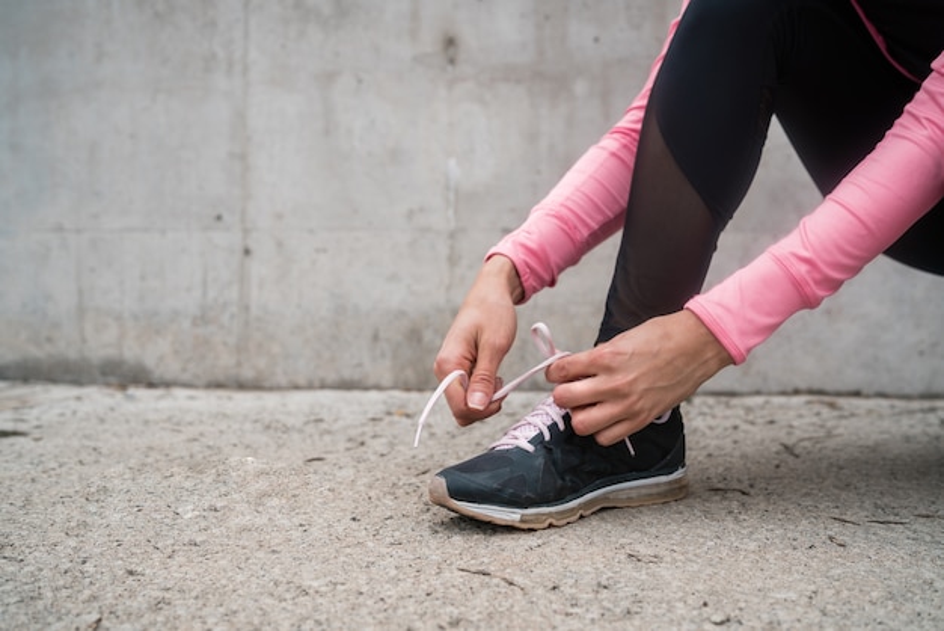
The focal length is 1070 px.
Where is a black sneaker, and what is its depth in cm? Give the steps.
Location: (563, 473)
Opposite edges: (430, 491), (683, 458)
Size in the image = √((683 − 430)² + (491 − 458)²) = 255 px
True size ≈ 25.4 cm
Distance from the camera = focal length × true size ÷ size in the image = 1070 × 25.4 ÷ 255 = 106.6 cm
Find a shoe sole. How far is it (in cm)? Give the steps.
Location: (569, 509)
Opposite edges: (433, 503), (686, 491)
Size in the image = √((686 − 433)² + (503 − 491)²) = 253 px
True size ≈ 25.6 cm
Distance from the camera = focal length × true size ÷ size in the image = 1070 × 25.6 ÷ 253 = 108.3 cm
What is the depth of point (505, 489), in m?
1.02
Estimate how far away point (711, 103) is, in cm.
103.2
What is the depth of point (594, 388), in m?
0.98
